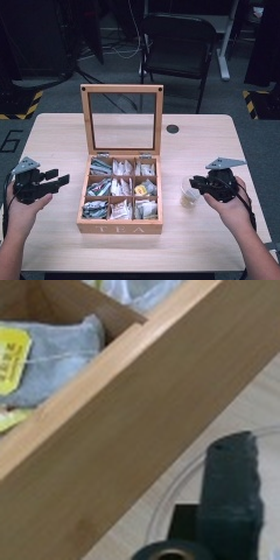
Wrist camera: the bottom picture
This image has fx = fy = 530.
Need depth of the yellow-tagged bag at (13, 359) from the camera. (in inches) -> Around 8.7 inches.
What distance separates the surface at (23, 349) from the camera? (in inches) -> Around 8.8 inches.
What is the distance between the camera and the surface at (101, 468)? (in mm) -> Around 209 millimeters.
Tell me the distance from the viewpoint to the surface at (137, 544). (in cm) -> Around 23.0 centimeters.
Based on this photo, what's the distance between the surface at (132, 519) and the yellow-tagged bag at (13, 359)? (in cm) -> Around 8.3 centimeters.
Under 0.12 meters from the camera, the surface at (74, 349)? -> No.
